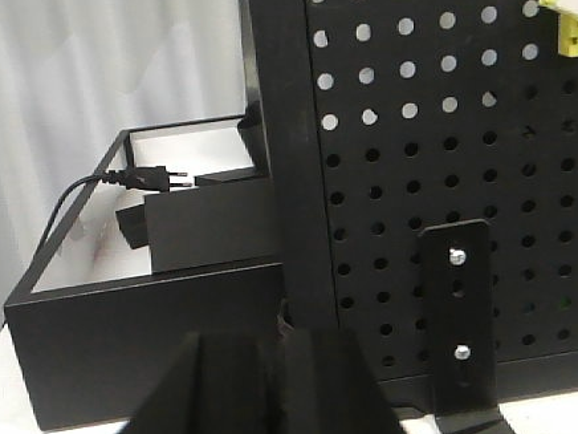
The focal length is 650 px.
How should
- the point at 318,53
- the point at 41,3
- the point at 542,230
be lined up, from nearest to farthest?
the point at 318,53 → the point at 542,230 → the point at 41,3

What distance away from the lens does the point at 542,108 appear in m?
0.26

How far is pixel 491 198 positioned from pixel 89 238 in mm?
288

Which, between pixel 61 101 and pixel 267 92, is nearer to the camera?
pixel 267 92

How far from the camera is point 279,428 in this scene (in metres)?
0.08

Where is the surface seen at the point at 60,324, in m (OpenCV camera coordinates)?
(-0.107, 0.050, 0.306)

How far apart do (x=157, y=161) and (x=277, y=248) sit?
38.4cm

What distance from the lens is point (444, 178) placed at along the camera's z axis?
26.8 centimetres

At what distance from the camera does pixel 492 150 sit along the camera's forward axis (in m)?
0.27

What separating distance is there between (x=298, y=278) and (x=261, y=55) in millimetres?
94

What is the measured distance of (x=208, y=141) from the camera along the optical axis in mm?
681

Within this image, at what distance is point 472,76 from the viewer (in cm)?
25.5

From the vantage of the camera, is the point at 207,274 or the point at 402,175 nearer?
the point at 402,175

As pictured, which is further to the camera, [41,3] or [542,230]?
[41,3]

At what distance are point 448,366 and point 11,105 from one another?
821 millimetres

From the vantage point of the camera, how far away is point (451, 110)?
0.851 feet

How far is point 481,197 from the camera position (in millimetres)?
273

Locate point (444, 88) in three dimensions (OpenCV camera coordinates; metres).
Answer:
(0.061, -0.050, 0.256)

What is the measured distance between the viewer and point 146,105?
0.97 meters

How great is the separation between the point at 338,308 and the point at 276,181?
0.06m

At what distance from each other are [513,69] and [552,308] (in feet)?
0.35

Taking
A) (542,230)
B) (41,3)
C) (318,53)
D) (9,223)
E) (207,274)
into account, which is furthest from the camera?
(9,223)

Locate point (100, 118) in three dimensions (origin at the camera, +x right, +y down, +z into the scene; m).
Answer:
(-0.290, -0.151, 0.998)
